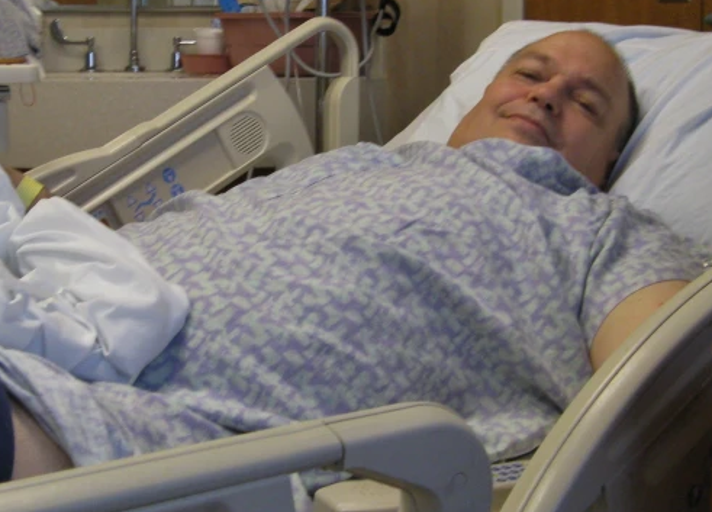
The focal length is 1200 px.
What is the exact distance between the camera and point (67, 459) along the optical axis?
3.74 ft

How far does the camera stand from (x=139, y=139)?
2141mm

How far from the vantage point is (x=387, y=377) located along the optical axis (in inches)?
52.5

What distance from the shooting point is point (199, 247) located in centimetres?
147

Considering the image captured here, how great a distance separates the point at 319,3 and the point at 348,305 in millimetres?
2014

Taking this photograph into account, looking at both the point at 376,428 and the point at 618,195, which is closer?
the point at 376,428

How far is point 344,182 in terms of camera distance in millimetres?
1609

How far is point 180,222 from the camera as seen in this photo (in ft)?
5.33

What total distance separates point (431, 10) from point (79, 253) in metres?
2.40

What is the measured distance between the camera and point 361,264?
138cm

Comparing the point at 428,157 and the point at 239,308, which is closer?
the point at 239,308

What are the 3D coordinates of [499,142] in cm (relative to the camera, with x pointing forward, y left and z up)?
(166, -20, 16)

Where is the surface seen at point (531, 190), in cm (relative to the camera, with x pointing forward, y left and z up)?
(155, -23, 8)

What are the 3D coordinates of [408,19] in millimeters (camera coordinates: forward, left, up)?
(3630, -159, 721)

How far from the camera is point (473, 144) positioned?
5.51 ft

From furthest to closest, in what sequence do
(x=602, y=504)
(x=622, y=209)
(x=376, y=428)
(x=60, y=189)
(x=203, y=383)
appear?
(x=60, y=189)
(x=622, y=209)
(x=203, y=383)
(x=602, y=504)
(x=376, y=428)

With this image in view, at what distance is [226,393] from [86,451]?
210mm

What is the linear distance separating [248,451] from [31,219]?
681mm

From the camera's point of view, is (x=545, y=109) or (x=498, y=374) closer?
(x=498, y=374)

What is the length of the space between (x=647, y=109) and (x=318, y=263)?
855mm

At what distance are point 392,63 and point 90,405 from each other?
274 centimetres

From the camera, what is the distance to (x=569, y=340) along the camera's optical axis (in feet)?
4.58

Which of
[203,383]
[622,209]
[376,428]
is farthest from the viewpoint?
[622,209]
